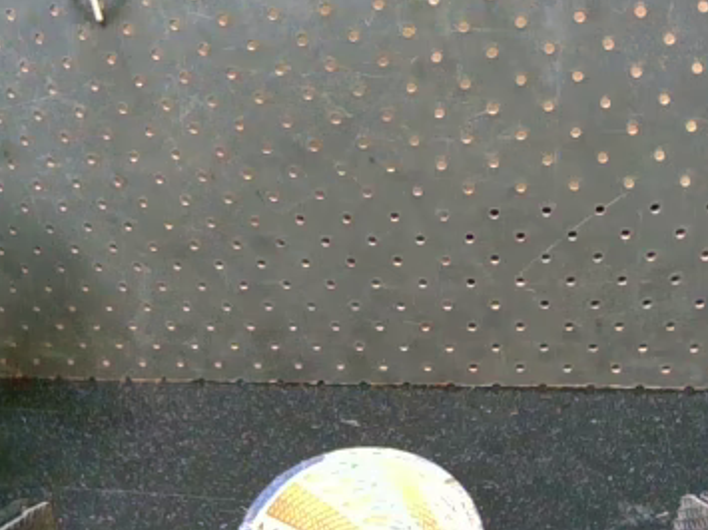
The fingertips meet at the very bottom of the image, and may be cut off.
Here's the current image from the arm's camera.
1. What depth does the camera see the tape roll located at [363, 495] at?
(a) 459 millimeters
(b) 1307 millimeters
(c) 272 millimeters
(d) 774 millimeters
c
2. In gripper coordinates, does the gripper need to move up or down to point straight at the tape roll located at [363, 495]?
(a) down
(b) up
a
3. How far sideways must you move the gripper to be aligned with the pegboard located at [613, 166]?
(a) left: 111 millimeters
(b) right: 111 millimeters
b
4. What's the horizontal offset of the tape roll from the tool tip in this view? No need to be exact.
Left: 4 millimeters
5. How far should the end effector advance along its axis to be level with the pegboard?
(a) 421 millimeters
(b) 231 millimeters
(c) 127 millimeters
b
